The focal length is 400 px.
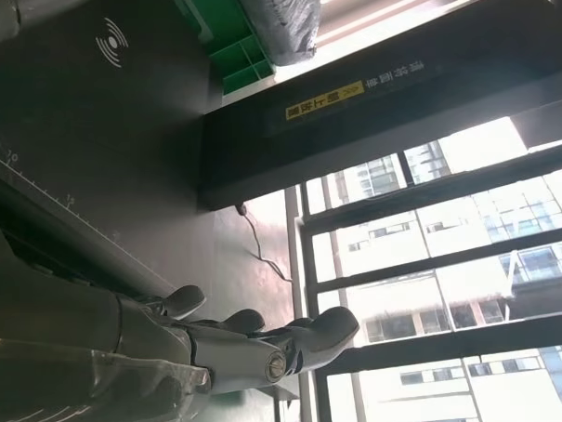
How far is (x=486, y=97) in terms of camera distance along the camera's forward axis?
36.7 cm

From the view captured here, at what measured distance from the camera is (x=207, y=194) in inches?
17.32

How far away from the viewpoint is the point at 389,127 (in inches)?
15.44

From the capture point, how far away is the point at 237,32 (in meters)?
0.578

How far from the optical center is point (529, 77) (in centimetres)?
35.8

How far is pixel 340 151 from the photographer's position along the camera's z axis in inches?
15.97

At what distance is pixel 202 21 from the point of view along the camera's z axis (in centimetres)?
56.4

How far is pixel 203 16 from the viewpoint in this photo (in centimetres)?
55.9
